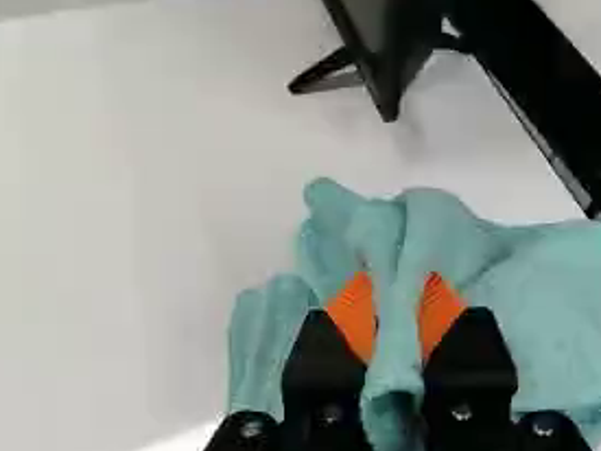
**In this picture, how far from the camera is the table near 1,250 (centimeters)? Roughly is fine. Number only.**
35

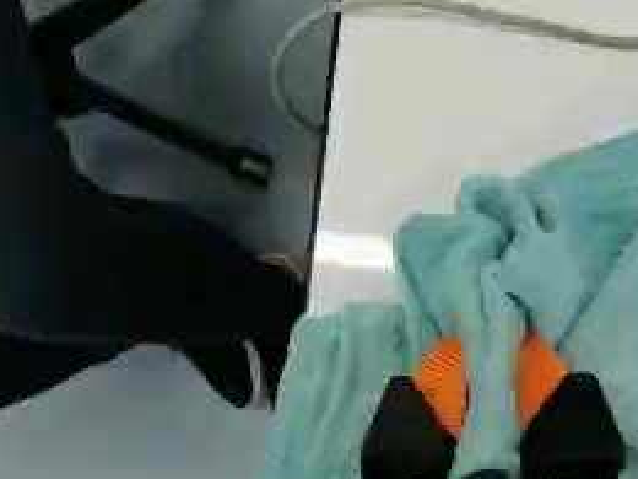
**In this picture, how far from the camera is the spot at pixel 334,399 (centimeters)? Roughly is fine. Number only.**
19

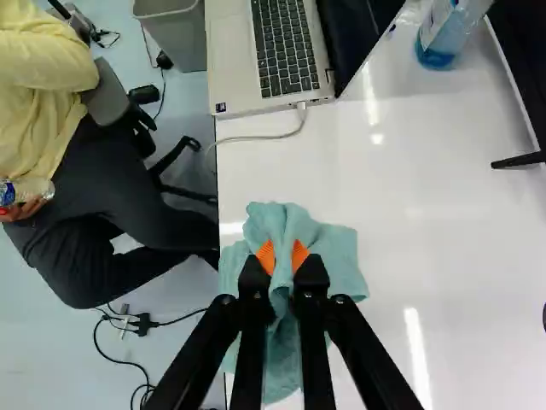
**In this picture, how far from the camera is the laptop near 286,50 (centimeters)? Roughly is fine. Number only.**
37

